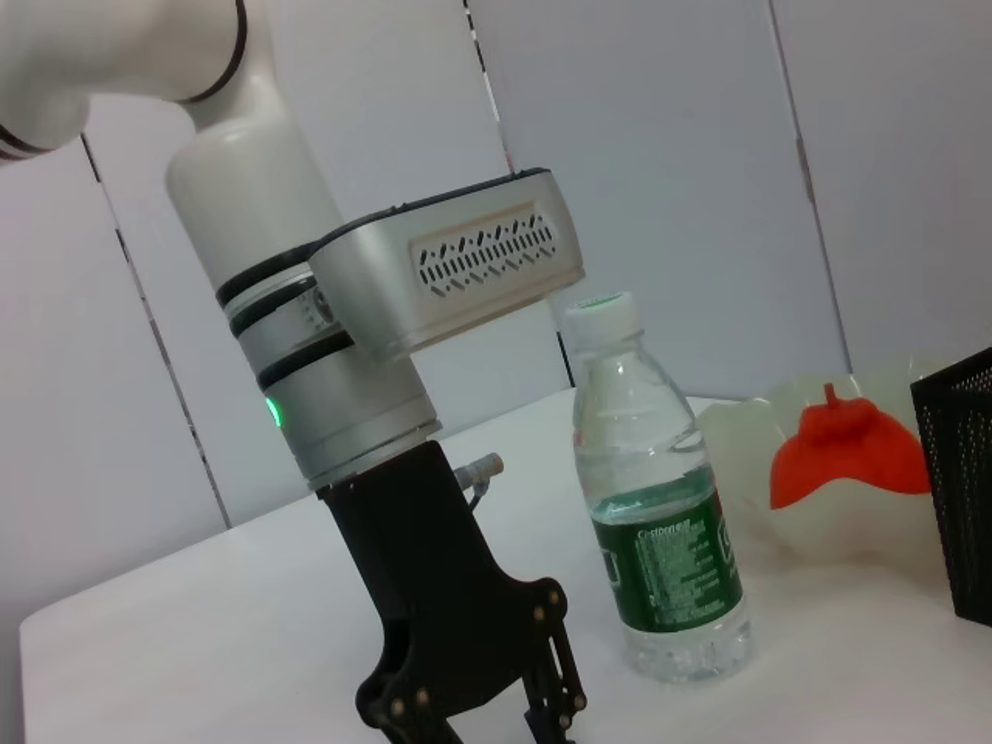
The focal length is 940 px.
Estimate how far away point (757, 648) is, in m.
0.45
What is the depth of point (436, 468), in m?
0.35
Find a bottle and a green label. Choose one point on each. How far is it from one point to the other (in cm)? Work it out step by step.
Bottle: pixel (642, 464), depth ≈ 41.7 cm
Green label: pixel (670, 566), depth ≈ 42.3 cm
Difference in the image plane ≈ 4.8 cm
Depth difference = 42.3 - 41.7 = 0.6 cm
Straight-line distance = sqrt(difference in the image plane^2 + depth difference^2) = sqrt(4.8^2 + 0.6^2) = 4.8 cm
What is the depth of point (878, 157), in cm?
63.7
